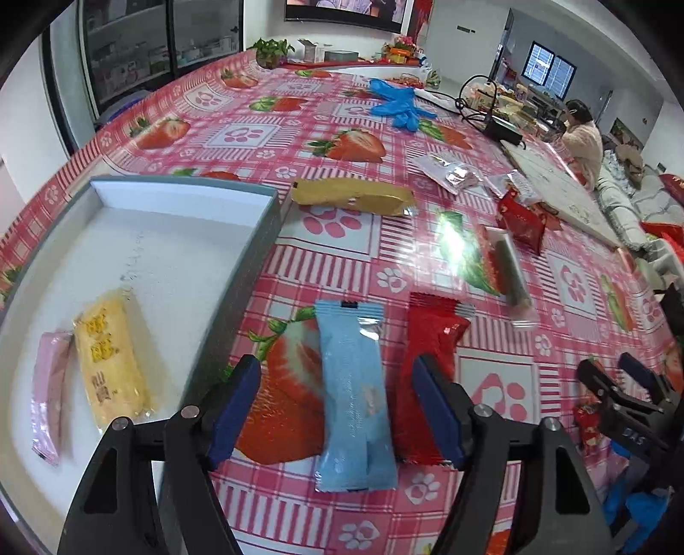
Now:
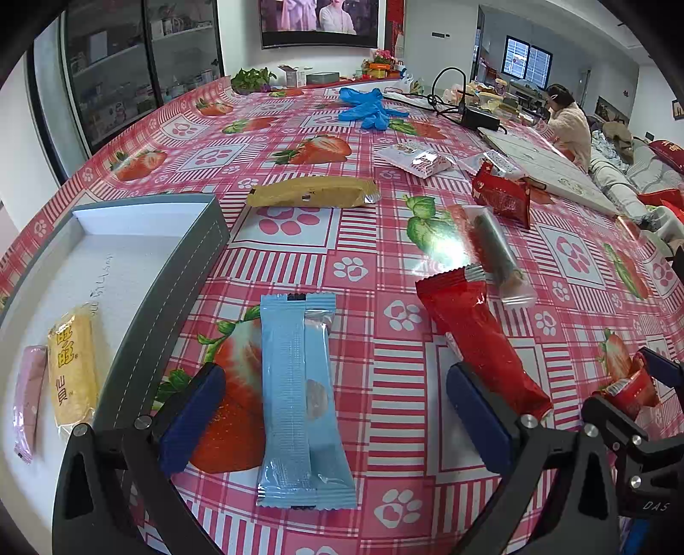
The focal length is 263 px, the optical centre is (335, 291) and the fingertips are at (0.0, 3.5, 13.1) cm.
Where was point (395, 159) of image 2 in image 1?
[429, 170]
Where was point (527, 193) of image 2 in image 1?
[543, 222]
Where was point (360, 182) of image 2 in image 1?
[401, 192]
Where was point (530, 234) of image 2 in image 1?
[539, 261]
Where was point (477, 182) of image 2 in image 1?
[501, 206]
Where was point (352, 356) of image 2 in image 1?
[392, 361]
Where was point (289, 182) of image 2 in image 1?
[330, 180]
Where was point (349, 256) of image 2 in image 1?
[390, 267]
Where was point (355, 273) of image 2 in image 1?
[396, 284]
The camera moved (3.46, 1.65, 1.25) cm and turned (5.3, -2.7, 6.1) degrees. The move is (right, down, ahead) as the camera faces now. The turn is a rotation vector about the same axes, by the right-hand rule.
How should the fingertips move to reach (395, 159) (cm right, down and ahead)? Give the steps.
In image 1: (429, 170)
Lens distortion: too large to triangulate
Estimated depth ≈ 21.2 cm
Right of the camera ≈ 5.4 cm
Down from the camera ≈ -11.9 cm
From the fingertips = (right, down, depth) − fingertips = (5.4, -11.9, 21.2) − (0.0, 3.5, 13.1) = (5.4, -15.4, 8.1) cm
Would closing now pinch that exact spot? no
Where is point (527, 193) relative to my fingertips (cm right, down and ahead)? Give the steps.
In image 1: (543, 222)
Lens distortion: noticeable, but triangulation still works here
Without the rotation = (543, 222) rotated by (-5.3, 2.7, -6.1) degrees = (551, 223)
Shift in y = 223 − 193 = 30 px
Pixels from centre = 223 − 291 = -68 px
Depth = (focal length × move down − pixels from centre × move ahead) ÷ shift = (263 × 1.65 − (-68) × 1.25) ÷ 30 = (433.95 − (-85)) ÷ 30 = 518.95 ÷ 30 = 17.3 cm
Right of the camera ≈ 16.8 cm
Down from the camera ≈ -8.6 cm
From the fingertips = (right, down, depth) − fingertips = (16.8, -8.6, 17.3) − (0.0, 3.5, 13.1) = (16.8, -12.1, 4.2) cm
Would closing now pinch that exact spot? no
